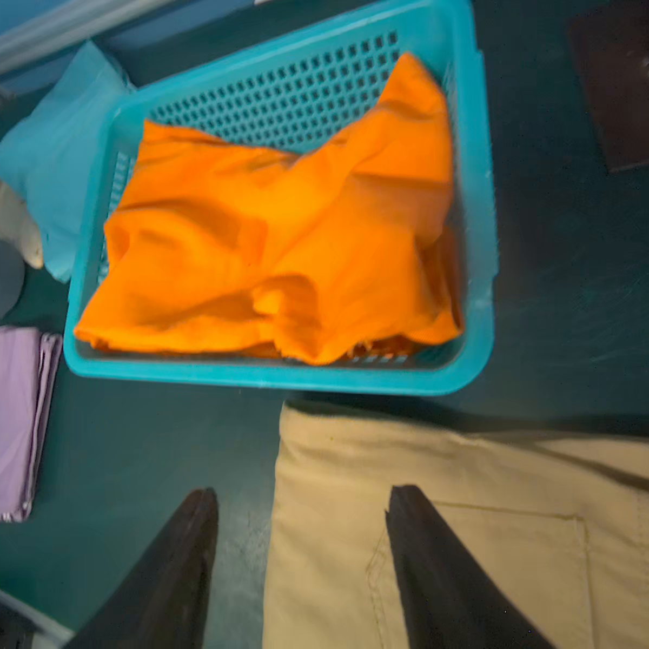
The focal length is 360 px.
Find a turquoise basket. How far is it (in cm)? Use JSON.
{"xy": [278, 95], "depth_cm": 33.6}
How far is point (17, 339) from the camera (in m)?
0.488
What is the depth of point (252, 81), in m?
0.331
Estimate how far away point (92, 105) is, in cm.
50.5
